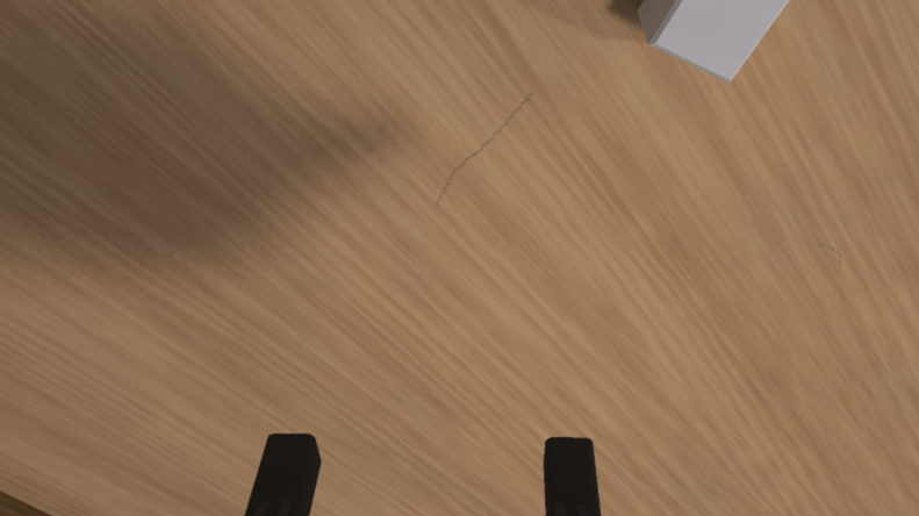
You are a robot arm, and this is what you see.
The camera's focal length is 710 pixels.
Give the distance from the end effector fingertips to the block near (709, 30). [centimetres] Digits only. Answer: 10.8
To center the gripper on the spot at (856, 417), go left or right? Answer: right
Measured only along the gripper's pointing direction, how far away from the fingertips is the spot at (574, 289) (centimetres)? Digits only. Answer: 10.7
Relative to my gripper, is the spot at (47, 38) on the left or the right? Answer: left
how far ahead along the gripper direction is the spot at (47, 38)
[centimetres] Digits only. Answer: 11.0
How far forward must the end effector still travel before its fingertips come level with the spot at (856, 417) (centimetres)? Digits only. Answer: 10.4
